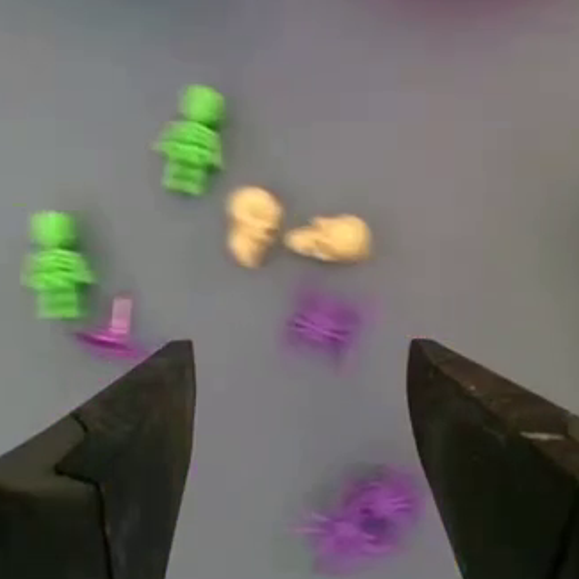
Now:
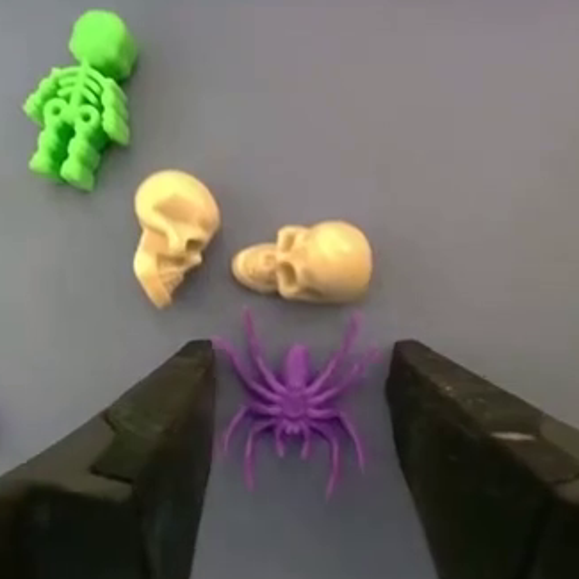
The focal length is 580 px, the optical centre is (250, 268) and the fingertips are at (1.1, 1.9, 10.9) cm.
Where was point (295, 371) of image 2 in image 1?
[323, 303]
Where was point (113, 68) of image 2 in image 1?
[213, 123]
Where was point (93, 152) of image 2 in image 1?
[203, 175]
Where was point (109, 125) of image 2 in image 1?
[214, 160]
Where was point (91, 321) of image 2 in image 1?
[206, 275]
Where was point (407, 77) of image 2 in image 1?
[388, 124]
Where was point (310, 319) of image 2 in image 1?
[334, 272]
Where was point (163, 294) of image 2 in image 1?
[252, 261]
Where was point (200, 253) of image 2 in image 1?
[271, 235]
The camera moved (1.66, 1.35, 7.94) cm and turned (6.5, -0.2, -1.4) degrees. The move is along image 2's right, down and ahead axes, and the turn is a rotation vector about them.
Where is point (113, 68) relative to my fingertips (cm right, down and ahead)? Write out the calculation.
Same point in image 1: (213, 123)
Lens distortion: small
Without the rotation = (213, 123) rotated by (-6.5, 0.2, 1.4) degrees = (218, 190)
Parallax in y = 190 - 68 = 122 px
Pixels from centre = 190 - 268 = -78 px
Depth = (focal length × move down - pixels from centre × move ahead) / parallax = (580 × 1.35 - (-78) × 7.94) / 122 = (783 - (-619.32)) / 122 = 1402.32 / 122 = 11.5 cm
Right of the camera = (x - centre x) × depth / focal length = (113 - 250) × 11.5 / 580 = -2.7 cm
Down from the camera = (y - centre y) × depth / focal length = (68 - 268) × 11.5 / 580 = -4.0 cm
Offset = (right, down, depth) - fingertips = (-2.7, -4.0, 11.5) - (1.1, 1.9, 10.9) = (-3.8, -5.9, 0.6) cm
Between the fingers? no
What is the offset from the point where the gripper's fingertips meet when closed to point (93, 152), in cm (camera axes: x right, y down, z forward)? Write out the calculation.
Same point in image 1: (203, 175)
Lens distortion: small
Without the rotation = (203, 175) rotated by (-6.5, 0.2, 1.4) degrees = (207, 240)
Parallax in x = 207 - 93 = 114 px
Pixels from centre = 207 - 250 = -43 px
Depth = (focal length × move right - pixels from centre × move ahead) / parallax = (580 × 1.66 - (-43) × 7.94) / 114 = (962.8 - (-341.42)) / 114 = 1304.22 / 114 = 11.4 cm
Right of the camera = (x - centre x) × depth / focal length = (93 - 250) × 11.4 / 580 = -3.1 cm
Down from the camera = (y - centre y) × depth / focal length = (152 - 268) × 11.4 / 580 = -2.3 cm
Offset = (right, down, depth) - fingertips = (-3.1, -2.3, 11.4) - (1.1, 1.9, 10.9) = (-4.2, -4.2, 0.5) cm
Between the fingers? no
